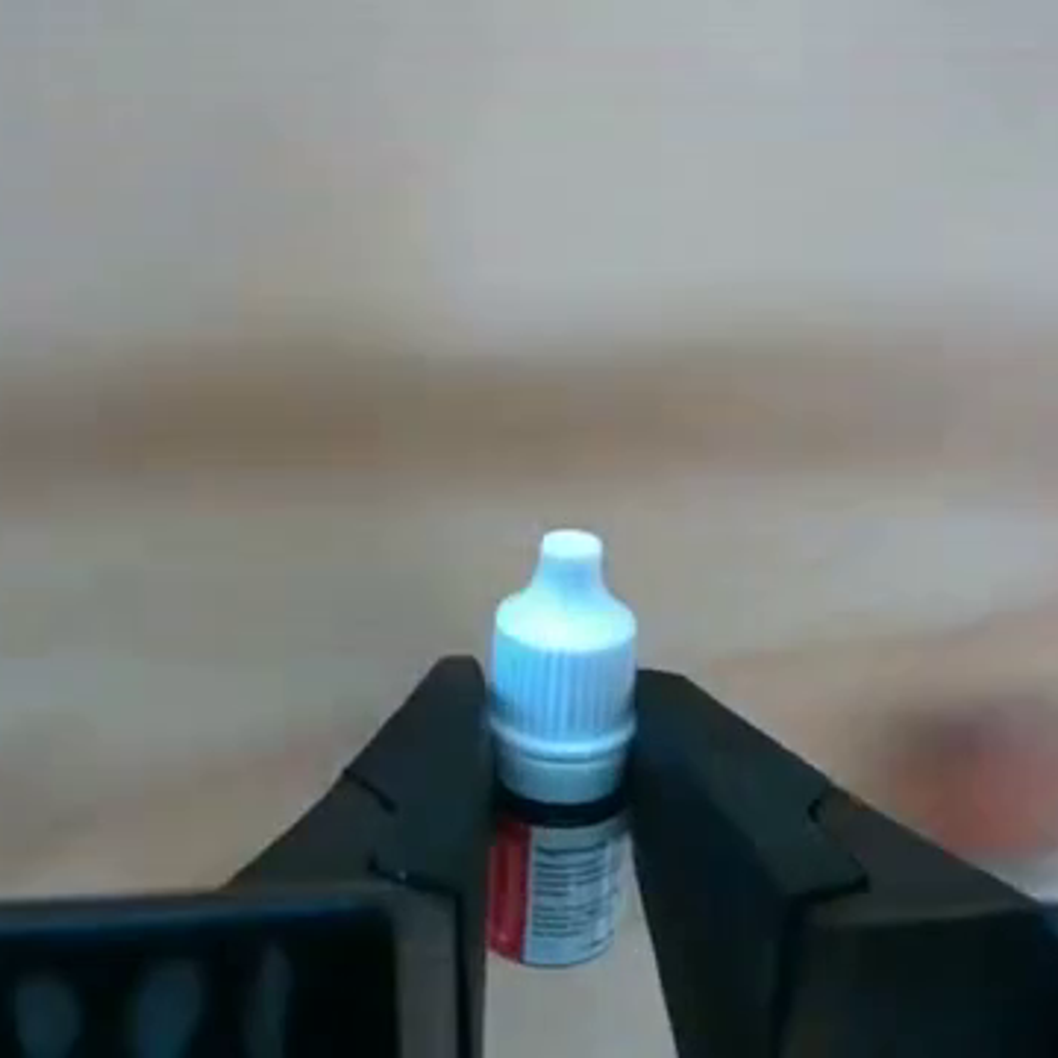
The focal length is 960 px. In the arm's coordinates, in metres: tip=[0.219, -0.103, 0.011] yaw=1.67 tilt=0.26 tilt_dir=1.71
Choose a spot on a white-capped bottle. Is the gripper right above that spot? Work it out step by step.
White-capped bottle: at (562, 692)
Where the gripper would land: (530, 648)
Gap right in the picture ≈ -0.008 m (measured parallel to the ground, though from here the point appears right of the landing spot)
Gap up in the picture ≈ 0.013 m (measured parallel to the ground, though from here the point appears below the landing spot)
Picture right, in the arm's axes = (cos(yaw), sin(yaw)) = (cos(1.67), sin(1.67)) = (-0.099, 0.995)
Picture up, in the arm's axes = (-sin(yaw), cos(yaw)) = (-0.995, -0.099)
Move = gap right * picture right + gap up * picture up = -0.008 * (-0.099, 0.995) + 0.013 * (-0.995, -0.099) = (-0.012, -0.009) m
New position = tip + move = (0.219, -0.103) + (-0.012, -0.009) = (0.207, -0.112) m
Length of the move = sqrt((-0.012)^2 + (-0.009)^2) = 0.015 m
Lined up (within 0.02 m)? 0.015 < 0.02, so yes
